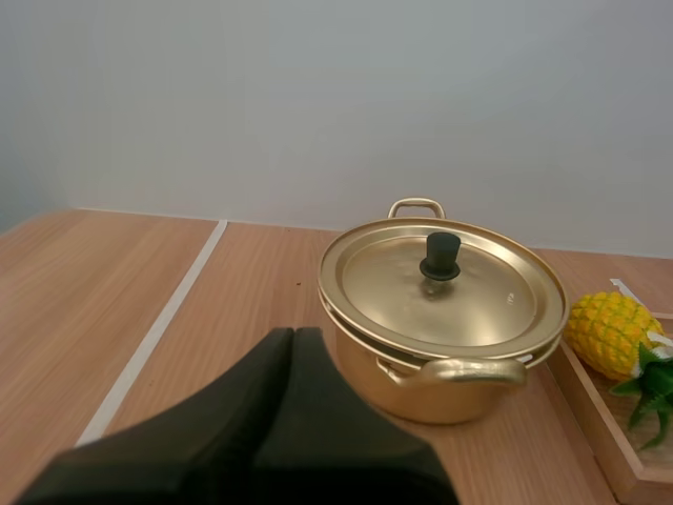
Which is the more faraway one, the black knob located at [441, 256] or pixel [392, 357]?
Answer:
the black knob located at [441, 256]
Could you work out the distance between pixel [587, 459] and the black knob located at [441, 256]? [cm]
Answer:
15.8 centimetres
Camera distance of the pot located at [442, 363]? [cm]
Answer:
20.4 centimetres
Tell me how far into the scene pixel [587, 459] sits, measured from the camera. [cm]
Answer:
25.7 centimetres
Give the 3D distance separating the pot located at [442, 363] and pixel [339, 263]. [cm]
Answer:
12.1 centimetres
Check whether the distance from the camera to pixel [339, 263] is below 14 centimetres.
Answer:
no
